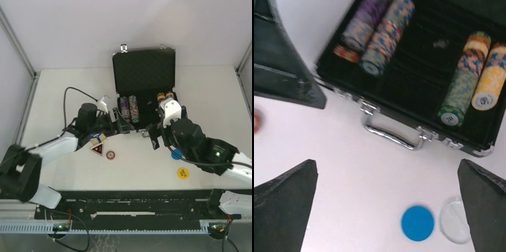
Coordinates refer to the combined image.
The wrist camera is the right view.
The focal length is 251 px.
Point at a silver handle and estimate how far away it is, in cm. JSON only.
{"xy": [388, 132], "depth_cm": 40.0}
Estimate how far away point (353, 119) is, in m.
0.40
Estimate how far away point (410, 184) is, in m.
0.39
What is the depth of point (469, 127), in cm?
40.5
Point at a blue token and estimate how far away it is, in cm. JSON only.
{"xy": [417, 223], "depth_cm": 37.1}
